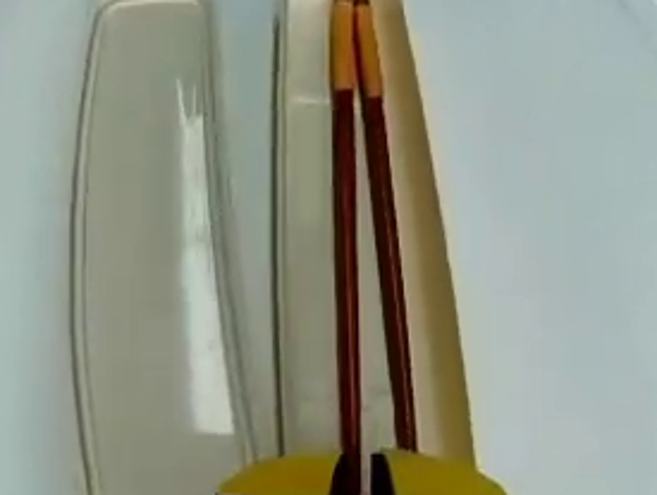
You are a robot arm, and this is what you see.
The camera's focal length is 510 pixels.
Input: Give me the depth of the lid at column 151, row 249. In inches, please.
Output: 6.1 in
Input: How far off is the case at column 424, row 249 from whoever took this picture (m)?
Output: 0.158 m
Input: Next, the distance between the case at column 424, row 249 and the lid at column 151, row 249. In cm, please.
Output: 8.7 cm
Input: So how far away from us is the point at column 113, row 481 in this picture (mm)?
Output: 124 mm
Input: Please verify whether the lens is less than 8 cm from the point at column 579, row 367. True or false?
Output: false
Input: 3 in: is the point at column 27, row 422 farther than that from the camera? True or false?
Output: true
